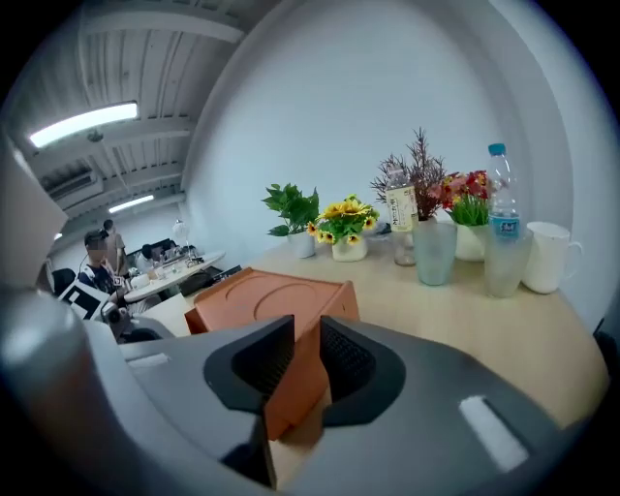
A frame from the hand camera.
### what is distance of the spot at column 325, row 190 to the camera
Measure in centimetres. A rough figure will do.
I'd estimate 86 centimetres.

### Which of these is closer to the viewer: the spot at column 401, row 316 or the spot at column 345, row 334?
Pretty sure it's the spot at column 345, row 334.

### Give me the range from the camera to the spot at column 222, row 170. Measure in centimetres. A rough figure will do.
Somewhere near 153 centimetres.

